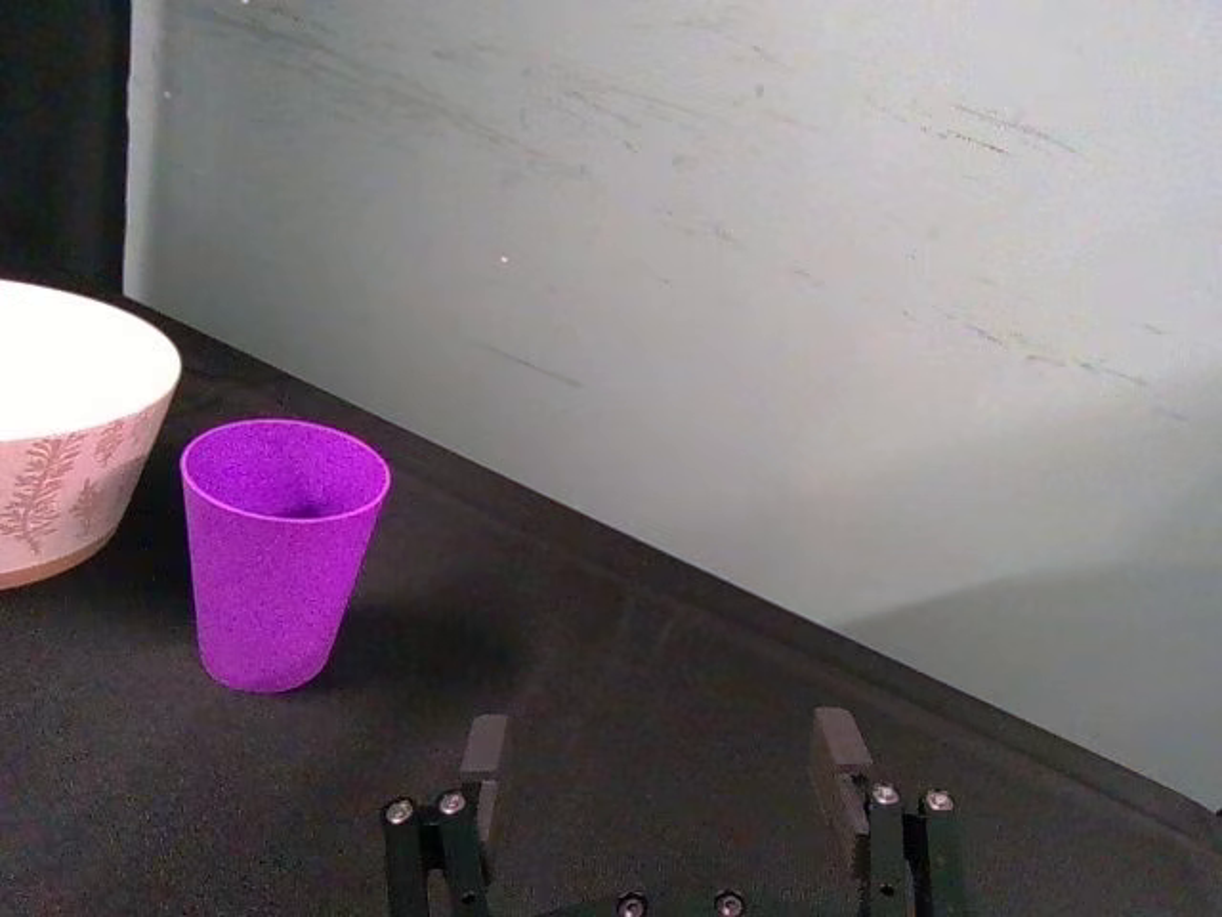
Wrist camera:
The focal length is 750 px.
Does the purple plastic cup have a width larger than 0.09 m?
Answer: nope
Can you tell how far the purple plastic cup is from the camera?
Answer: 0.299 m
